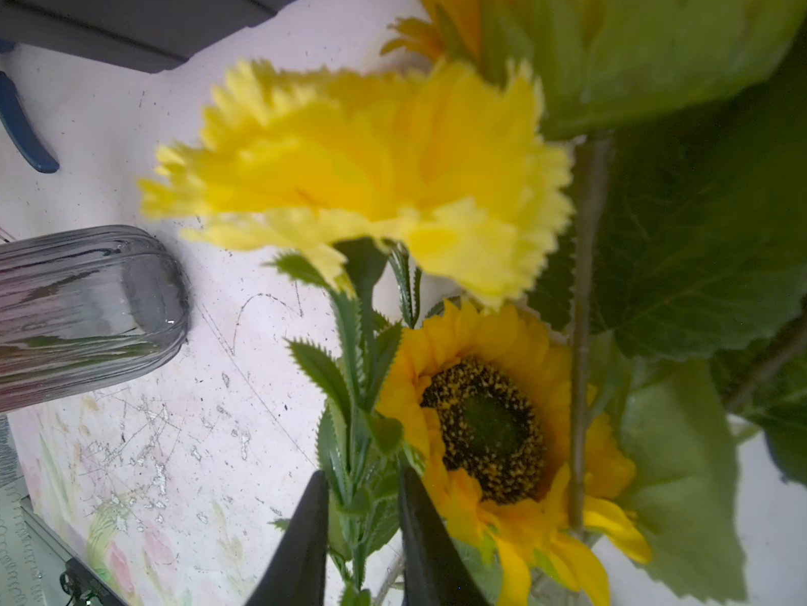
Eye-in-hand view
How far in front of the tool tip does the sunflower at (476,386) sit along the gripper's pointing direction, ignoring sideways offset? 1.4 in
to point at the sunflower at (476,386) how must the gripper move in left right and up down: right 1.7 in / up 0.2 in
